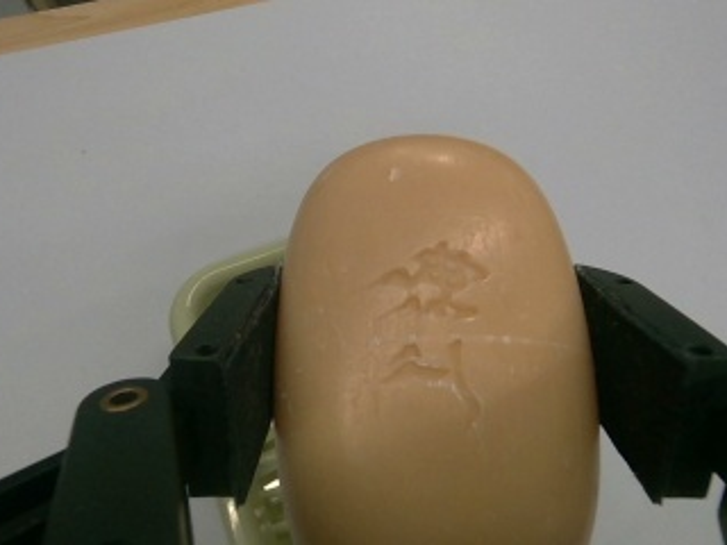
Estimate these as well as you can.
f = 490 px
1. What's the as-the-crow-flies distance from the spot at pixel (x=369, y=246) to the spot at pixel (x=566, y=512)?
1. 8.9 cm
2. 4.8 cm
2
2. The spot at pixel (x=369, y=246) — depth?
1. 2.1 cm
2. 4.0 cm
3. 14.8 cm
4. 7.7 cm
4
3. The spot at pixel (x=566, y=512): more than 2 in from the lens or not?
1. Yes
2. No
1
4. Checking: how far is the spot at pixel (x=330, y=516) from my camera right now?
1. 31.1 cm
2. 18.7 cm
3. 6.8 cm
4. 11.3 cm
3
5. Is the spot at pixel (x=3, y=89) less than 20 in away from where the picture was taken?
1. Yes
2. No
1
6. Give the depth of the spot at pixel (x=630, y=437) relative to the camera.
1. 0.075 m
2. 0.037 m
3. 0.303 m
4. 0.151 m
1
